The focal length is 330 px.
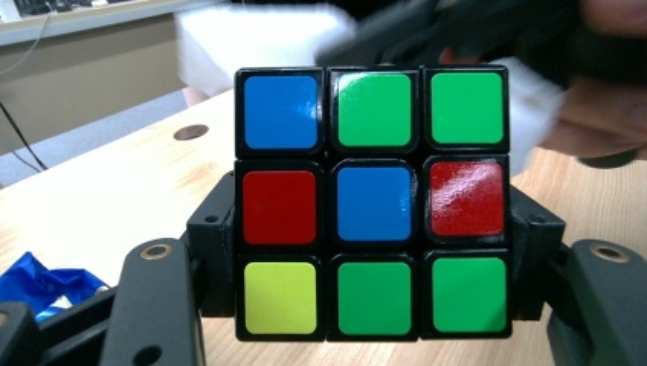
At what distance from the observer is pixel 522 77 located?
4.98 inches

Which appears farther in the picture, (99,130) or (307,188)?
(99,130)

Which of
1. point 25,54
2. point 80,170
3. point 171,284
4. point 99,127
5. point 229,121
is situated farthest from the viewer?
point 99,127

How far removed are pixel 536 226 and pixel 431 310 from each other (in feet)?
0.09

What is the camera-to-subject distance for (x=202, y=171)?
1.235 feet

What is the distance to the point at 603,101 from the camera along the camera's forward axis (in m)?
0.12

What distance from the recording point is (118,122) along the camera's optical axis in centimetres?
148.6

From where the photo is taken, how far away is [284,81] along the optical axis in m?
0.07

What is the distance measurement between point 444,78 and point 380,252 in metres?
0.04

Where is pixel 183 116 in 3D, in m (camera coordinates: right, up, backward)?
(-0.218, 0.104, -0.517)

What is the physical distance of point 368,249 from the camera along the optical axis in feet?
0.24

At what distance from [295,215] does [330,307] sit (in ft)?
0.07

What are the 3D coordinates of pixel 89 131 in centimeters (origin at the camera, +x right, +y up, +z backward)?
(-99.7, 21.8, -140.1)

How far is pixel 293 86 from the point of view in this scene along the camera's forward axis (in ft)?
0.24

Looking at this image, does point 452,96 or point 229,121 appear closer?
point 452,96

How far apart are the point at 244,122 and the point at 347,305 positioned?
0.05m

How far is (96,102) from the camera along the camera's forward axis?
54.77 inches
